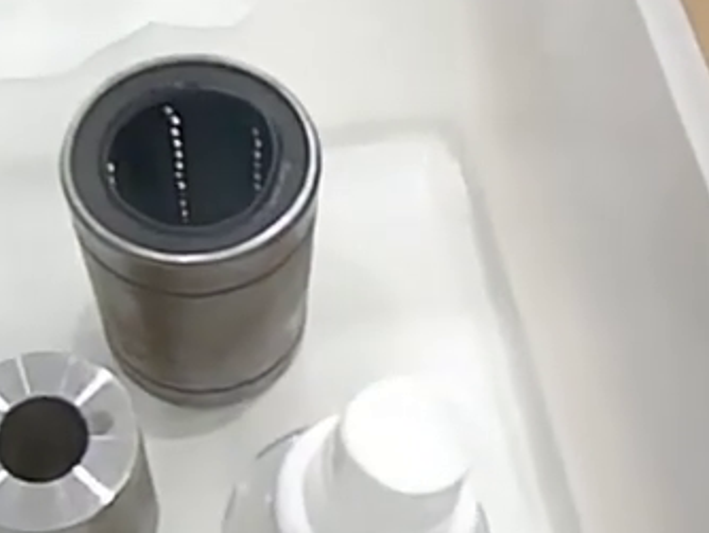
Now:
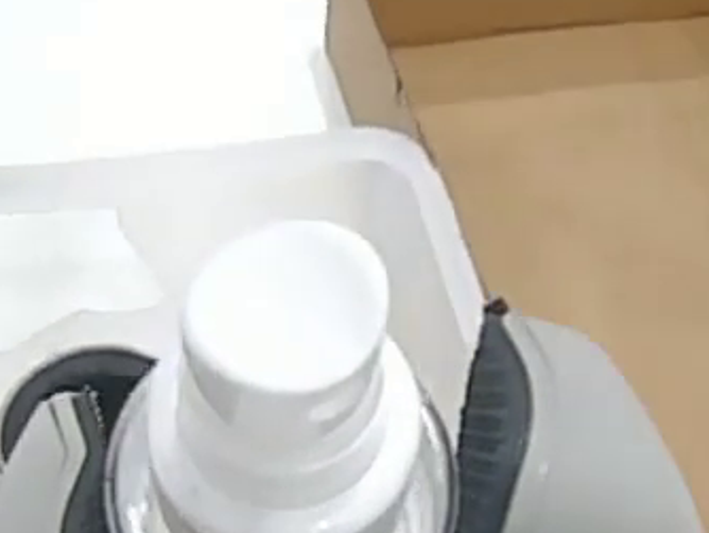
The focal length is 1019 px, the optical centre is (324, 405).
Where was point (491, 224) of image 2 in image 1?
out of view
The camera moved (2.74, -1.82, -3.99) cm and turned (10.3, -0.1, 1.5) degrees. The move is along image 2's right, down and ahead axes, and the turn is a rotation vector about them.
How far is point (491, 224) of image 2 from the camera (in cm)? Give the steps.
Same point in image 1: out of view, so can't triangulate
Depth by eye ≈ 37.6 cm
